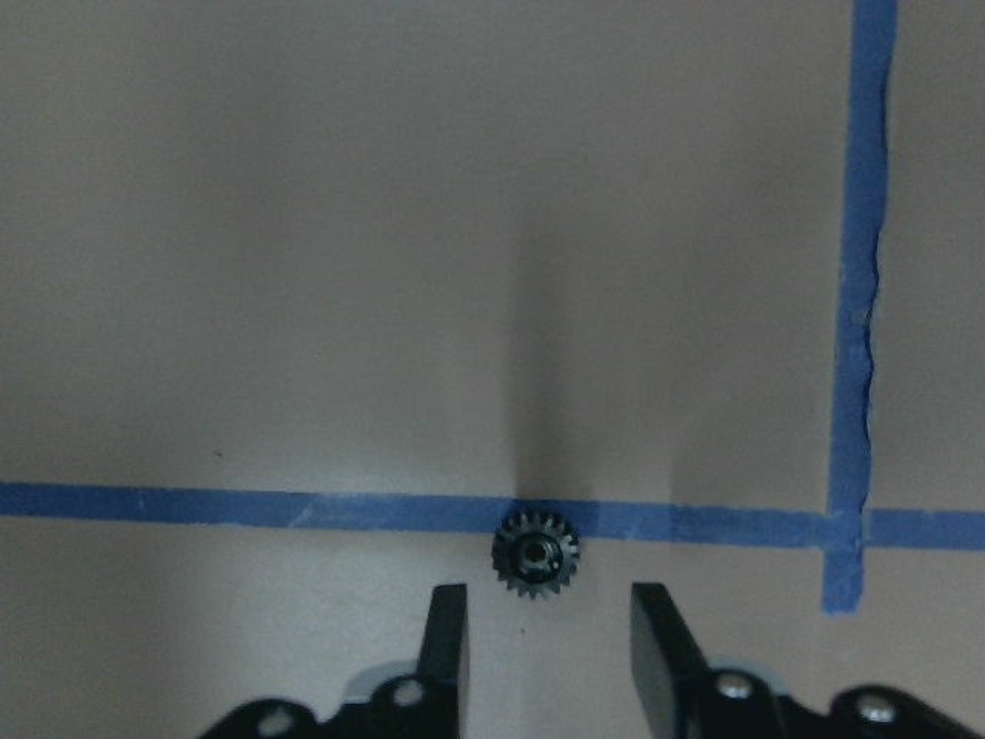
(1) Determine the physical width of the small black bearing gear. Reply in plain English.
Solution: A gripper closing on the small black bearing gear needs an opening of about 0.9 inches.
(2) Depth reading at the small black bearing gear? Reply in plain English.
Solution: The depth of the small black bearing gear is 7.2 inches.
